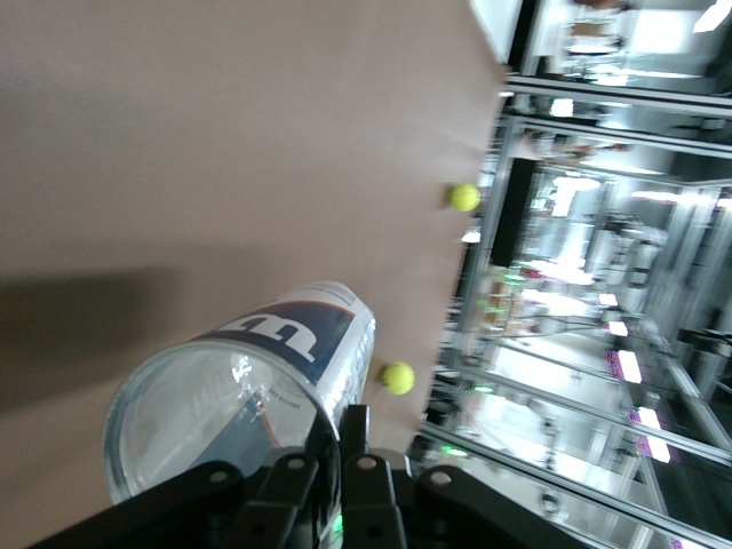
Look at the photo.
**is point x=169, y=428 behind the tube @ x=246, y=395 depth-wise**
nope

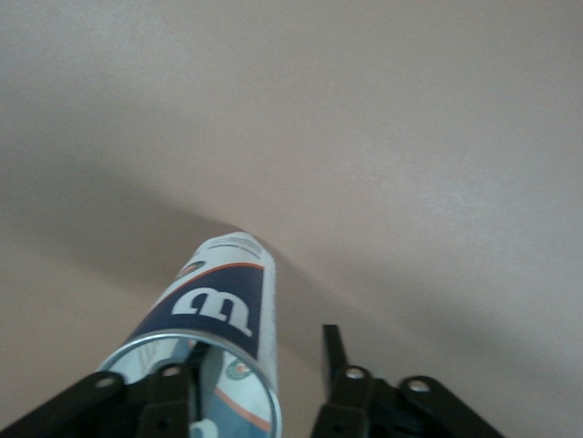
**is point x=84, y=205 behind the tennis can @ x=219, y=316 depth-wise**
yep

